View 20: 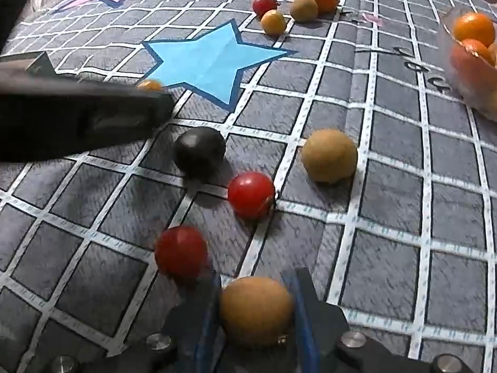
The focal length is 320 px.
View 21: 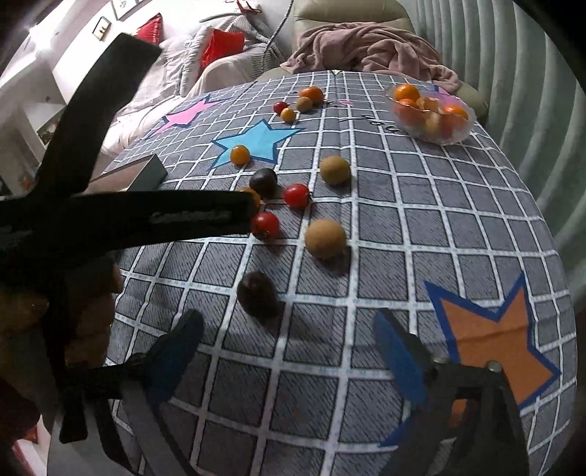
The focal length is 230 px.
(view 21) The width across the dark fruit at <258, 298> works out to 0.9 in.
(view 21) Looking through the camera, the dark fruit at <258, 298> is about 4.9 in away.
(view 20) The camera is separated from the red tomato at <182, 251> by 4.8 in.
